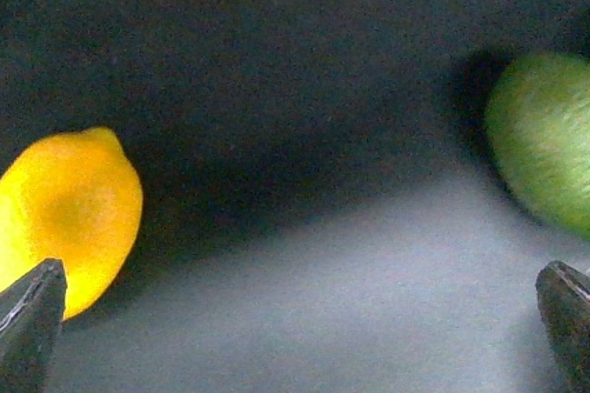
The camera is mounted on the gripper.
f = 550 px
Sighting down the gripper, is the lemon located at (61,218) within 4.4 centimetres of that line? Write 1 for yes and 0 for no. 0
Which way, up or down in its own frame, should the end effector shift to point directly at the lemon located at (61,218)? down
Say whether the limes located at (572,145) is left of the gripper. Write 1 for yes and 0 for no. 0
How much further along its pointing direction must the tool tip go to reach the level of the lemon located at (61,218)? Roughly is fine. approx. 4 inches
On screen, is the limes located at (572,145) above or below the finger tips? above
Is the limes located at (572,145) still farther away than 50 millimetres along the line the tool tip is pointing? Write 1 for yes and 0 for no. 1
